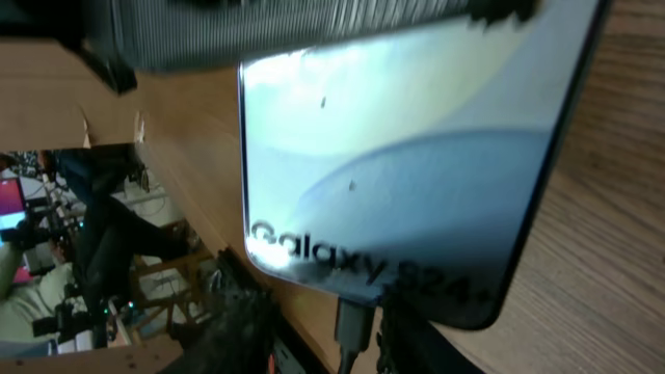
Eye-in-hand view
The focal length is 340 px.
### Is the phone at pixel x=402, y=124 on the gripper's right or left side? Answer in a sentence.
For alignment with the phone, the direction of travel is right.

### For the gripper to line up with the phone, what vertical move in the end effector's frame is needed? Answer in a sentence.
The TCP, moving up or down in the tool frame to center on the phone, needs to go 52 mm up.

